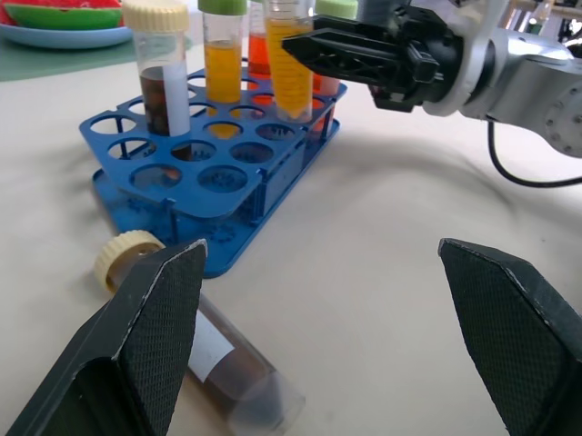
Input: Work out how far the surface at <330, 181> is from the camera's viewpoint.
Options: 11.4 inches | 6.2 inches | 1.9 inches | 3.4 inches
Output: 11.4 inches
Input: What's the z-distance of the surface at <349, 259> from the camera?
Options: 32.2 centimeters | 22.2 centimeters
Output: 22.2 centimeters
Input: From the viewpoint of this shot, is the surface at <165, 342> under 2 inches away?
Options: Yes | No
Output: No
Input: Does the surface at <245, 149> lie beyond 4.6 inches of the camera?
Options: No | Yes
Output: Yes
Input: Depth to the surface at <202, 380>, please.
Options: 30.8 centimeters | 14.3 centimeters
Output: 14.3 centimeters
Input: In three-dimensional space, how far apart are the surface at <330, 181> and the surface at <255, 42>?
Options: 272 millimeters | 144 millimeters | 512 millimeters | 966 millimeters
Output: 144 millimeters
